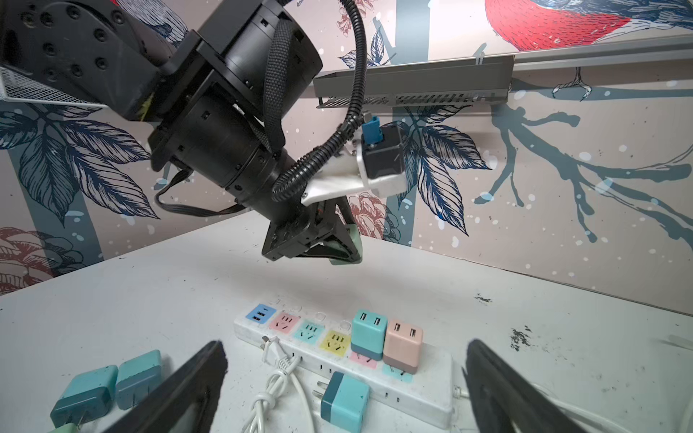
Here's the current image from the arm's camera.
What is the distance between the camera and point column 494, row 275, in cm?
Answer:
~54.3 cm
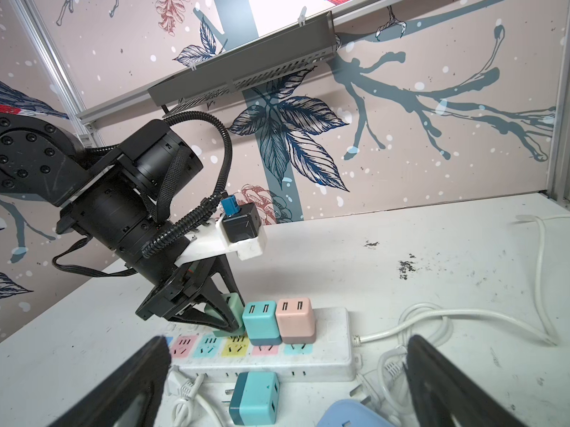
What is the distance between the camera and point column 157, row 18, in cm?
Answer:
~61.7 cm
